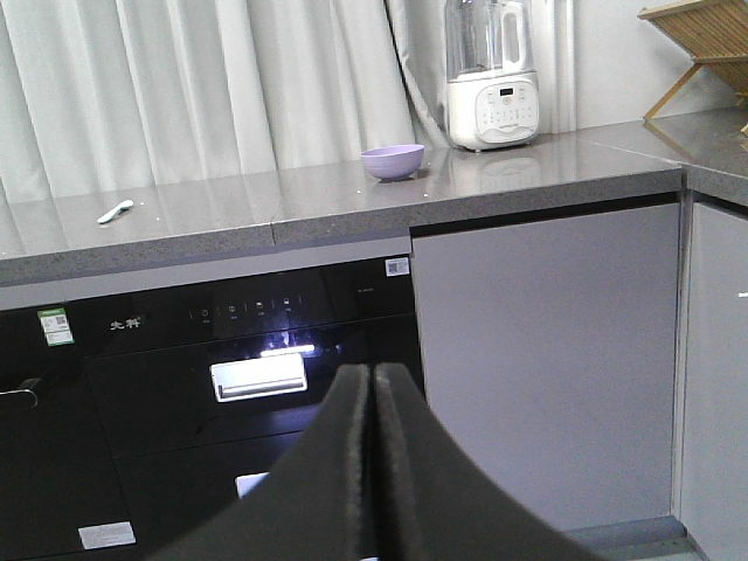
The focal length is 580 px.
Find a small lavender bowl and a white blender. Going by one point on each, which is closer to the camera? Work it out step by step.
Small lavender bowl: pixel (390, 163), depth ≈ 113.9 cm
White blender: pixel (492, 76), depth ≈ 135.3 cm
Compare the depths: 113.9 < 135.3
Closer: small lavender bowl
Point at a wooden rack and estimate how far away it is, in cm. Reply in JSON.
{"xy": [710, 28], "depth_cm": 127.1}
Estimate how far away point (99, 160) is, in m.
1.56
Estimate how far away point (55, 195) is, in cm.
156.9
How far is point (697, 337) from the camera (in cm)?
102.0
